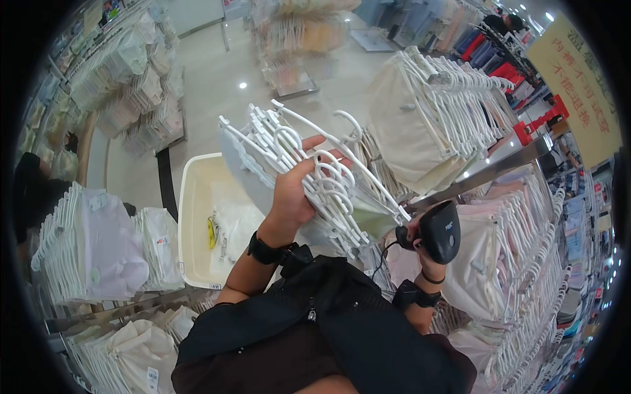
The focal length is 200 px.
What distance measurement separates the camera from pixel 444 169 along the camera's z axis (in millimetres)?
369

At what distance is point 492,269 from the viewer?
11.88 inches

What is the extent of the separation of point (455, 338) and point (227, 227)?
1.088m

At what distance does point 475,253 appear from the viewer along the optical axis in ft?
1.106

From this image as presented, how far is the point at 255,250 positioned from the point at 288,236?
5.7 centimetres

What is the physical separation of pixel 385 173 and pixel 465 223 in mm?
337

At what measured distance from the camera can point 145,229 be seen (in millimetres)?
538

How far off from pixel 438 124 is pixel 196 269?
3.188ft

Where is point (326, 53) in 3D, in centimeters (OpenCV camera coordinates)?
(3.8, -105.4, 120.2)

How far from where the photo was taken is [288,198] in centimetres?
26.0

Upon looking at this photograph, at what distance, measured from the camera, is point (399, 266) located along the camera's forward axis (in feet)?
2.510

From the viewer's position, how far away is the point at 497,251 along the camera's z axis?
0.320m

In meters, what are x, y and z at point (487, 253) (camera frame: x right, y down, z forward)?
(0.359, 0.119, 0.312)

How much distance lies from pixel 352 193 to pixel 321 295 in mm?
161

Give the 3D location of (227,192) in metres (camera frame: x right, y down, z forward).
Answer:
(-0.485, -0.028, 0.969)

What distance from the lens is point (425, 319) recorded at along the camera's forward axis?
1.031 feet

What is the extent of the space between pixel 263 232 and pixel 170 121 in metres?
1.512

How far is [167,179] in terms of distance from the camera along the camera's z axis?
1.475 m
